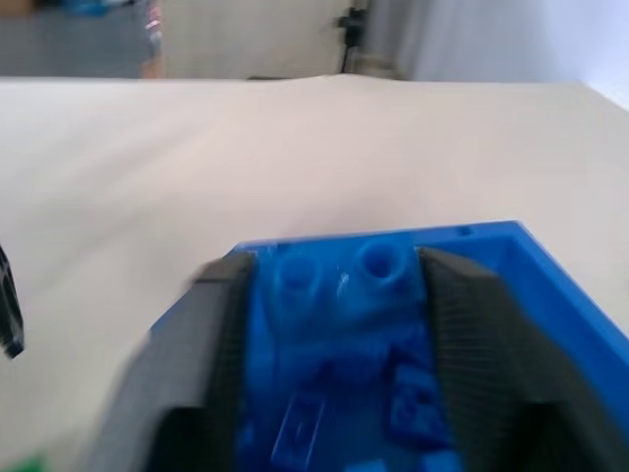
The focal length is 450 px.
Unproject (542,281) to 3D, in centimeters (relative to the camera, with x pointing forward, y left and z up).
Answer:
(20.3, -10.5, -2.1)

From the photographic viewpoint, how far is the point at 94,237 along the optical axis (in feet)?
0.942

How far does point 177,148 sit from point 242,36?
0.558 m

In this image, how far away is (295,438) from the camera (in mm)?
181

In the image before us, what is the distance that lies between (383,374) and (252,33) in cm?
80.5

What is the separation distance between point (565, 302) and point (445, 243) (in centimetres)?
5.9

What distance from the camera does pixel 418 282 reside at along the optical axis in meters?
0.165

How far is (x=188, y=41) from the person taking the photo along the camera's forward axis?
2.679 feet

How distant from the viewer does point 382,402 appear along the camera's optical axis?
204 millimetres

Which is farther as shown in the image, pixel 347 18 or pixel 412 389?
pixel 347 18

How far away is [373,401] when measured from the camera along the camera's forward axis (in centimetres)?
20.3

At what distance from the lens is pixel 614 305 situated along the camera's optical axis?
0.961ft

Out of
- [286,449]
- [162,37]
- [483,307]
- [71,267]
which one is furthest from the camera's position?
[162,37]

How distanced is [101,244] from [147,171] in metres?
0.091

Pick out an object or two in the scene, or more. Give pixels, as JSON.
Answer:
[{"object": "blue brick", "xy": [347, 278]}]

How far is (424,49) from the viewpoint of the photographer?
1082 millimetres

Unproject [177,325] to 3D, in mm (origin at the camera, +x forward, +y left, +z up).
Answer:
(69, 21, -14)

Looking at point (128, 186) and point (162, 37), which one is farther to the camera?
point (162, 37)
